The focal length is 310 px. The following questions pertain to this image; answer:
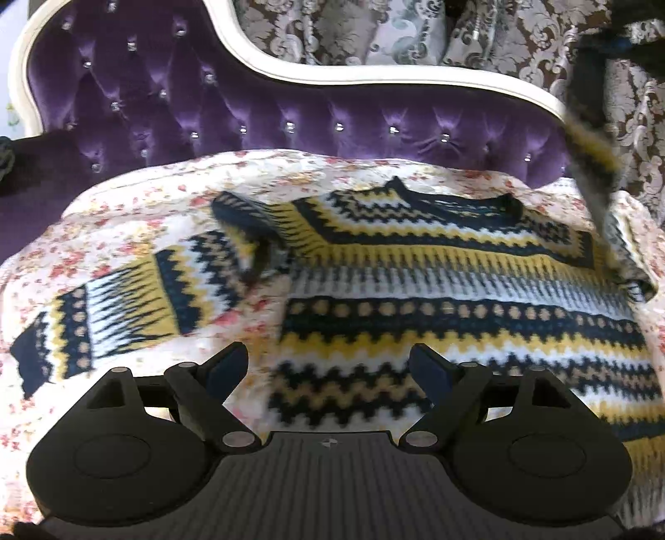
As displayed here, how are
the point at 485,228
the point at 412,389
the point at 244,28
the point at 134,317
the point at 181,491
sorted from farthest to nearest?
the point at 244,28, the point at 485,228, the point at 134,317, the point at 412,389, the point at 181,491

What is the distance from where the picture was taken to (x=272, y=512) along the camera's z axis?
41mm

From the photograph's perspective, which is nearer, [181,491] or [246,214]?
[181,491]

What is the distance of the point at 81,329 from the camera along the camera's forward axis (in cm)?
20.5

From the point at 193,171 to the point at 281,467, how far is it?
0.427 meters

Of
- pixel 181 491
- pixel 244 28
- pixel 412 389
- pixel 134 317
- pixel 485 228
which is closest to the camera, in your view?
pixel 181 491

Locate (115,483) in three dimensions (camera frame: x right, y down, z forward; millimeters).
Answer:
(-41, 40, 39)

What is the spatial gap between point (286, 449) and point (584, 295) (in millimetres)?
328

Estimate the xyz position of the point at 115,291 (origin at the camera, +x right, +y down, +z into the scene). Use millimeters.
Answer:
(-196, 13, 235)

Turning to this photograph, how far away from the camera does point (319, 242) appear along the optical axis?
29.1 cm

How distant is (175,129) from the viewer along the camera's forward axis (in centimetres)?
47.5

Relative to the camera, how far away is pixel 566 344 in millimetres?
193

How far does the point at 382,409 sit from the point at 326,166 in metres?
0.383

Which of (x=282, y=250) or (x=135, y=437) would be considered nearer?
(x=135, y=437)

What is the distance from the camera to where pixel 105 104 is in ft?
1.278

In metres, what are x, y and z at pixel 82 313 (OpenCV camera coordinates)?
(-0.225, 0.032, 0.214)

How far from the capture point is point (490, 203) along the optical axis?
0.376 meters

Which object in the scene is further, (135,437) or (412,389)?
(412,389)

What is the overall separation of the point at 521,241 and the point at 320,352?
265 mm

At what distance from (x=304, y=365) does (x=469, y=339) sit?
0.116 m

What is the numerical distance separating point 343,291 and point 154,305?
155 mm

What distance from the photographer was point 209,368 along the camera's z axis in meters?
0.099

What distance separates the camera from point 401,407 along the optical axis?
0.162m
